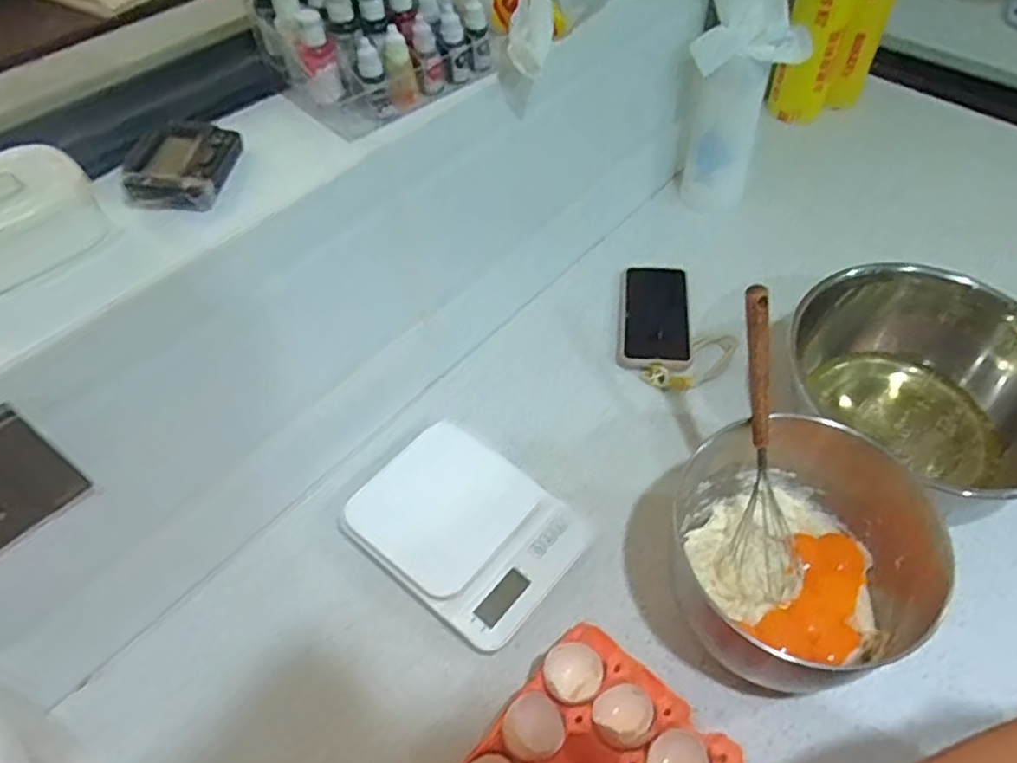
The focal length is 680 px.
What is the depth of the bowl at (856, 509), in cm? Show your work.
Edges: (671, 560), (955, 560)
Physical size parallel to the image plane ~ 23.8 cm
Size in pixels = 955 - 671 = 284 px
Distance from the camera = focal length * physical size / size in pixels = 680 * 23.8 / 284 = 57.0 cm
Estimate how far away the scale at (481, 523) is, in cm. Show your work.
Edges: (386, 464), (544, 599)
Physical size parallel to the image plane ~ 19.3 cm
Size in pixels = sqrt((544 - 386)**2 + (599 - 464)**2) = 208 px
Distance from the camera = focal length * physical size / size in pixels = 680 * 19.3 / 208 = 63.1 cm
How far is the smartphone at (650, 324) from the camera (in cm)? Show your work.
Edges: (647, 267), (647, 368)
Physical size parallel to the image plane ~ 11.9 cm
Size in pixels = 368 - 267 = 101 px
Distance from the camera = focal length * physical size / size in pixels = 680 * 11.9 / 101 = 80.1 cm
